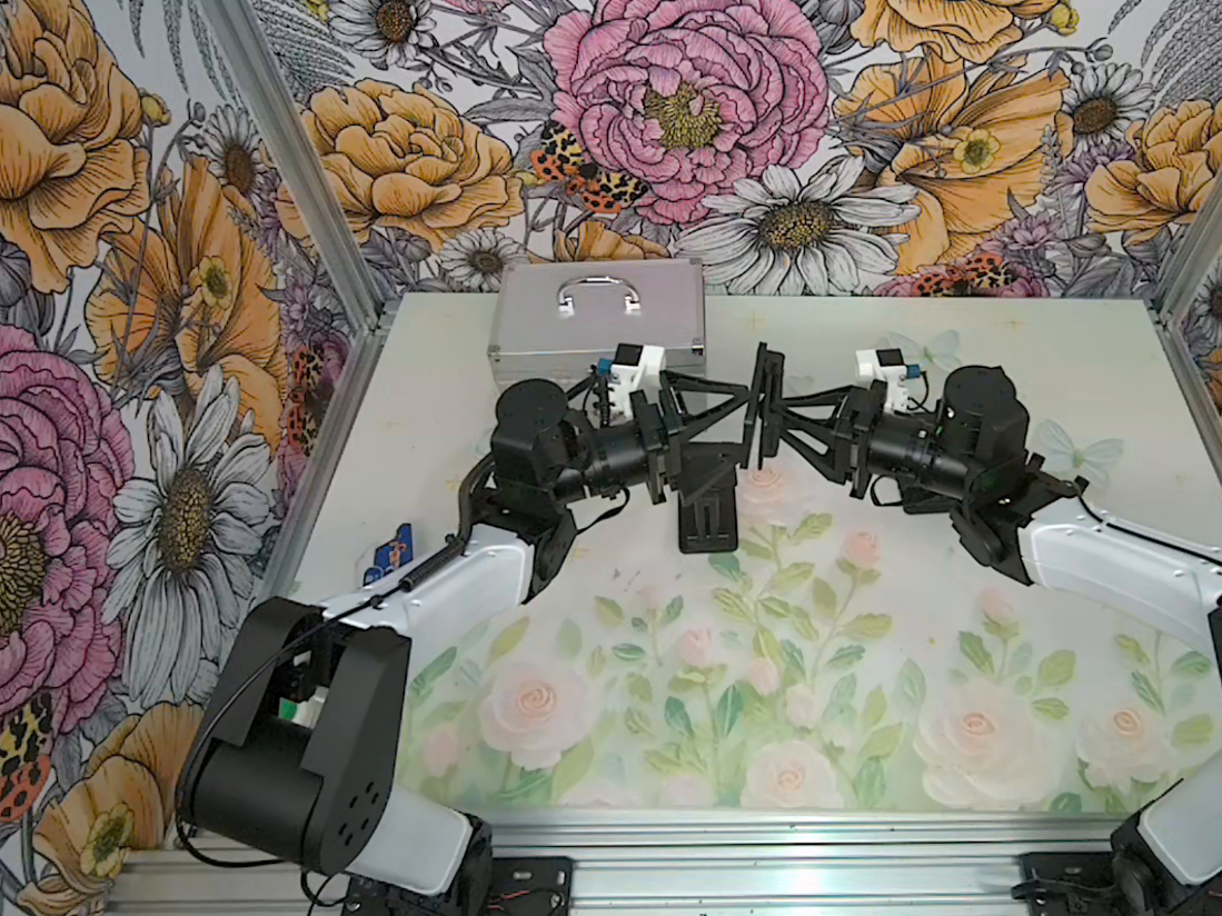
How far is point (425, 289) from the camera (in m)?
1.266
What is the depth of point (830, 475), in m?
0.774
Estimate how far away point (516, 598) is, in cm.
64.4
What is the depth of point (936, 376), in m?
1.167
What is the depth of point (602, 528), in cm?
77.1
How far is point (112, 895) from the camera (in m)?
0.762
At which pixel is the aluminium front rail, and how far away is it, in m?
(299, 907), 0.724 m
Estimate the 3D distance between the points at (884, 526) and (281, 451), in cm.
75.2
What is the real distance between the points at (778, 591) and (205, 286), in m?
0.704
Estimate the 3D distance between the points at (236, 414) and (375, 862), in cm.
59.8
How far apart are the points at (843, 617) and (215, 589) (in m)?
0.684
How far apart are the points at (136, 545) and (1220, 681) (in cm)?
90.0
